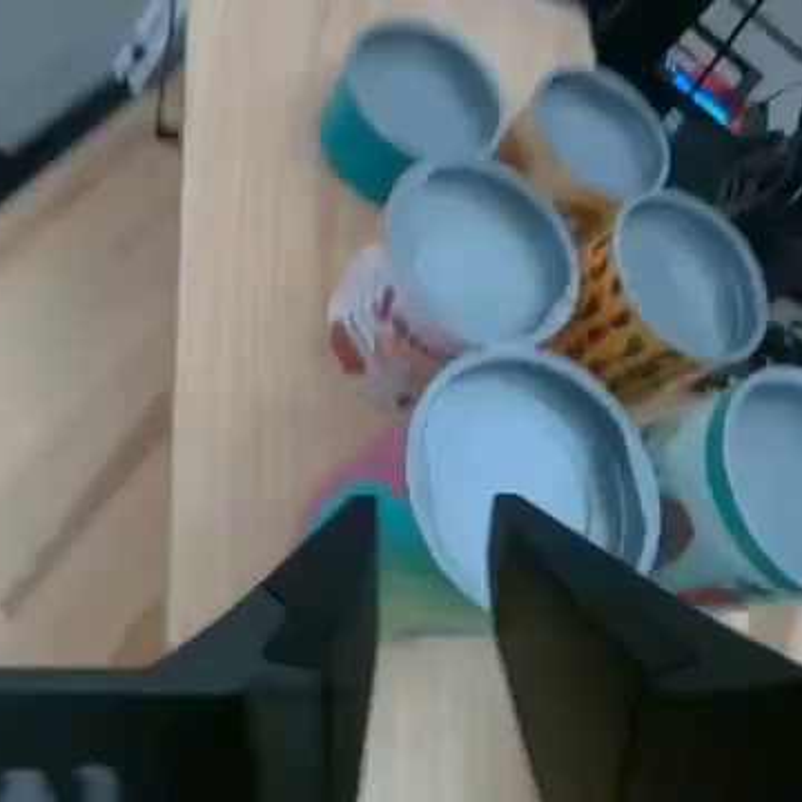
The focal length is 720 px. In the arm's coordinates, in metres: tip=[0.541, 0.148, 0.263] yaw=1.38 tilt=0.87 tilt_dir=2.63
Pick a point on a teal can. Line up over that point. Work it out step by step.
Teal can: pixel (413, 108)
Where the gripper would land: (196, 674)
Error right in the image ≈ 0.028 m
Error up in the image ≈ 0.170 m
Image right, in the arm's axes = (cos(yaw), sin(yaw)) = (cos(1.38), sin(1.38)) = (0.190, 0.982)
Image up, in the arm's axes = (-sin(yaw), cos(yaw)) = (-0.982, 0.190)
Move = error right × image right + error up × image up = 0.028 × (0.190, 0.982) + 0.170 × (-0.982, 0.190) = (-0.162, 0.060) m
Goal = tip + move = (0.541, 0.148) + (-0.162, 0.060) = (0.379, 0.208) m
Distance to move = √((-0.162)² + 0.060²) = 0.173 m
Lined up to begin with (within 0.02 m)? 0.173 ≥ 0.02, so no
